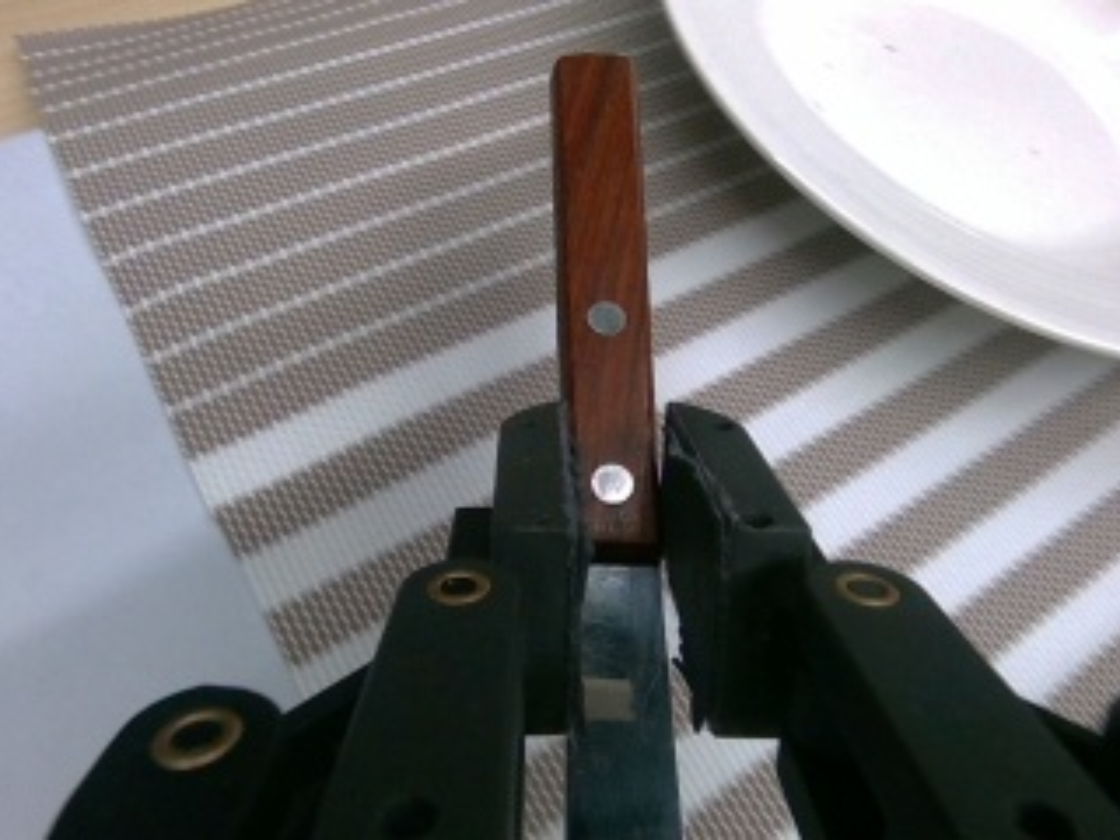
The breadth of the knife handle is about 12mm.
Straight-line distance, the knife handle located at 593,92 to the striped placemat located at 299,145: 95mm.
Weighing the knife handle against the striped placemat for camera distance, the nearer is the knife handle.
